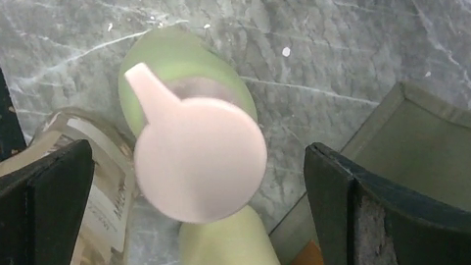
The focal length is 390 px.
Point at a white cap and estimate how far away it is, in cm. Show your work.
Position in the image: (200, 153)
Edge pixels: (156, 207), (206, 97)
Apparent span = sqrt((206 - 156)^2 + (207 - 97)^2) = 121 px
Real span: about 4.4 cm
Depth = focal length * real span / apparent span = 390 * 4.4 / 121 = 14.2 cm
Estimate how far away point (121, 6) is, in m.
0.29
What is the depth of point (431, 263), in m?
0.06
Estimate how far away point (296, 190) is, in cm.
35.0
